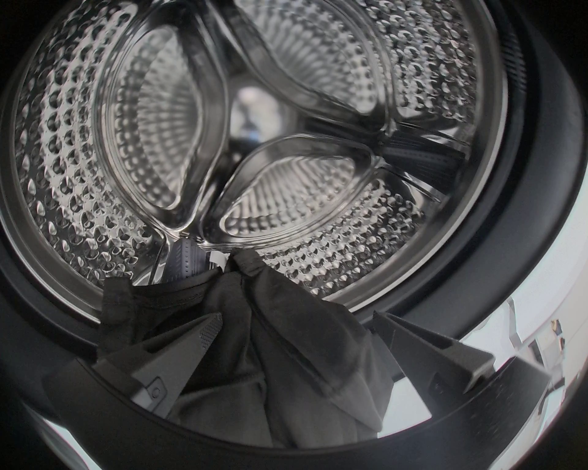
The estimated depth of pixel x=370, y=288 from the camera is 14.5 cm.
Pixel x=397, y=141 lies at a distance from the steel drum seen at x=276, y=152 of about 21.1 cm.
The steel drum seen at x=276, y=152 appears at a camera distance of 21.9 cm.
